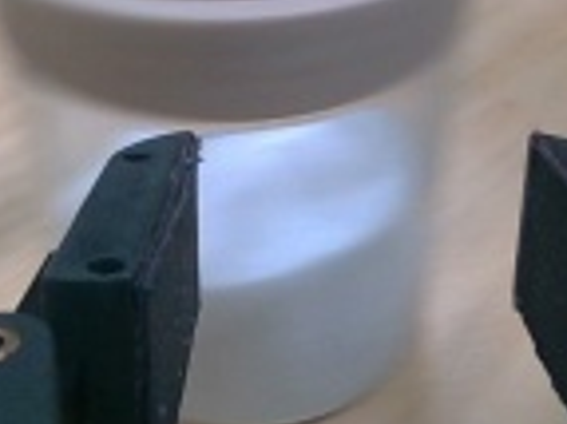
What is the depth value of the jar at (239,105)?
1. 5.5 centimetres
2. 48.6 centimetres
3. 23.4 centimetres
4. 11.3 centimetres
4.

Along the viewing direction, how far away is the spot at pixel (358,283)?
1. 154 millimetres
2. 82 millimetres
1.

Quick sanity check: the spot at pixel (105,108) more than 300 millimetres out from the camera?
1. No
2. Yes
1.

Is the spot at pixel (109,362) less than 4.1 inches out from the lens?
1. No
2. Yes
2.

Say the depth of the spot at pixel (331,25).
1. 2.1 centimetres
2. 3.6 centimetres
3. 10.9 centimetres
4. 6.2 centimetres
3.

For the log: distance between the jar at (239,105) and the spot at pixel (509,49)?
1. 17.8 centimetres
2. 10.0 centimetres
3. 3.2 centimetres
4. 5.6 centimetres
1.

